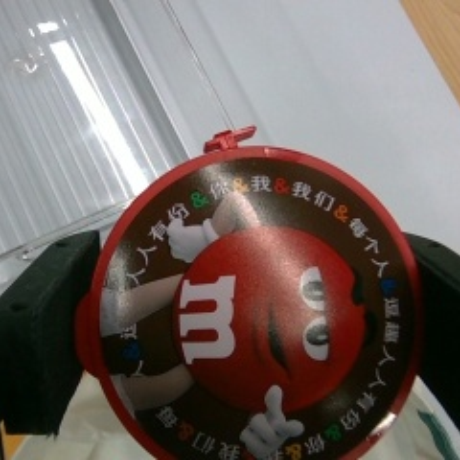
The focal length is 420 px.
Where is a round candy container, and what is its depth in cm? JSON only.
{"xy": [252, 309], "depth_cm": 6.8}
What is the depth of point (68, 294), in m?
0.075
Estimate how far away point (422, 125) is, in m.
0.331
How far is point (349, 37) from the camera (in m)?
0.333
